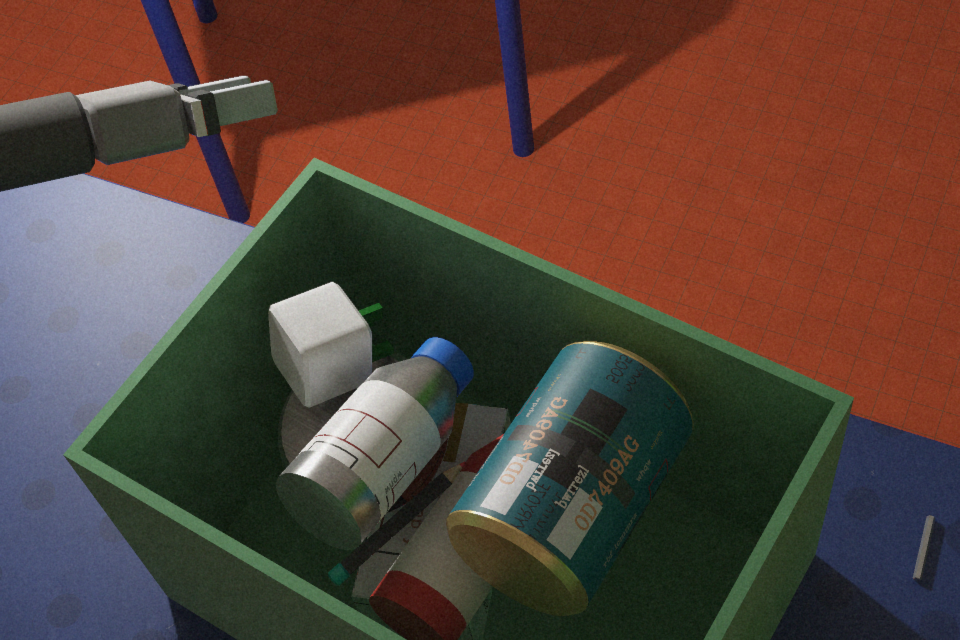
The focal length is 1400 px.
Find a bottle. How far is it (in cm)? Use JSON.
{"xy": [375, 445], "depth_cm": 63.6}
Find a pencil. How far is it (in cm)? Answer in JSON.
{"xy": [394, 525], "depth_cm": 68.0}
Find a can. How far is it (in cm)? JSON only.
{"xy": [571, 477], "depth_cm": 61.1}
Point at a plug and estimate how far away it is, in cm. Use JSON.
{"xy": [324, 343], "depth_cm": 67.8}
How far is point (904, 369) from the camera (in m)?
1.596
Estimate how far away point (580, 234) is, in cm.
174.6
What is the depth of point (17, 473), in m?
0.841
